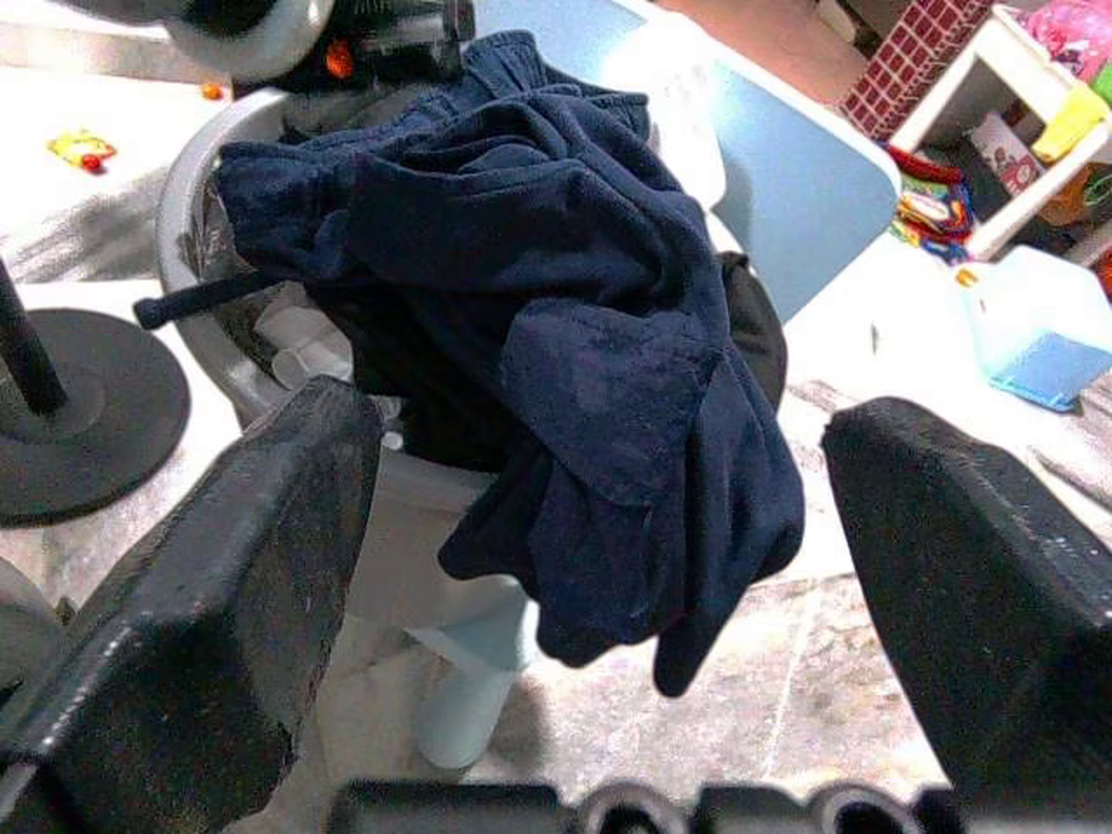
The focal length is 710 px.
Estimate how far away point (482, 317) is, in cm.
26.5
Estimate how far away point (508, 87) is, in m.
0.337
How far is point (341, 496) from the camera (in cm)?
8.6
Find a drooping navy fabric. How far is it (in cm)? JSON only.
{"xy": [608, 435], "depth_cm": 22.4}
